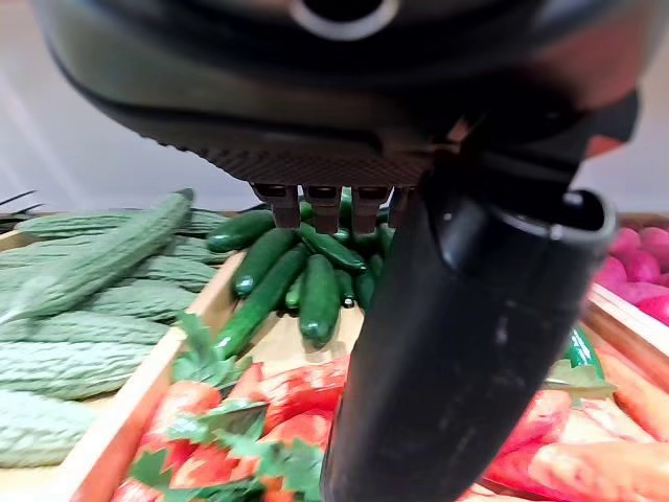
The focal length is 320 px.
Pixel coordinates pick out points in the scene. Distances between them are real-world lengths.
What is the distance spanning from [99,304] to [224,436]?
0.22 m

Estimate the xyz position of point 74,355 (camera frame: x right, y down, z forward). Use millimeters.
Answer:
(-203, 67, 231)

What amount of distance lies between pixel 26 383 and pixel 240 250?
0.23 metres

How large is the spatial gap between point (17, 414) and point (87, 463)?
0.303ft

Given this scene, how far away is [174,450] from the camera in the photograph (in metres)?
0.16

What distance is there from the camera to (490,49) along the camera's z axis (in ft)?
0.13

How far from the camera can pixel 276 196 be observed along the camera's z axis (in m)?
0.13

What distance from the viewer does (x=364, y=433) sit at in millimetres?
66

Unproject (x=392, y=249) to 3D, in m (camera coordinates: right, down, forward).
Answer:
(0.009, -0.003, 0.064)

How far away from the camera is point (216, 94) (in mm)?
47

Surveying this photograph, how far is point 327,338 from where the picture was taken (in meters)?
0.30

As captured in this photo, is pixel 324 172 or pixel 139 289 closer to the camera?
pixel 324 172

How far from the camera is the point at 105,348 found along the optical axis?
0.24m

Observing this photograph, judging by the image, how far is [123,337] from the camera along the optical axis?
0.859ft

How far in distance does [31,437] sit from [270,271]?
22.7 cm

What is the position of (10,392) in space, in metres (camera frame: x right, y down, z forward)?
(-0.220, 0.083, 0.199)

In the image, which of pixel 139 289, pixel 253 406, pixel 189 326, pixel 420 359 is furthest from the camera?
pixel 139 289

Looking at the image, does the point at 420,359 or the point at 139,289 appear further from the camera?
the point at 139,289

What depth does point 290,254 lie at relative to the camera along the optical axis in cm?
40.0

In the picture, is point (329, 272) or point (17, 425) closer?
point (17, 425)

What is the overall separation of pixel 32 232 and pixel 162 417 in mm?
489

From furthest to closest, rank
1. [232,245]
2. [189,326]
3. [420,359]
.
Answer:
[232,245] > [189,326] > [420,359]

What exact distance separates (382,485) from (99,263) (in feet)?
1.13
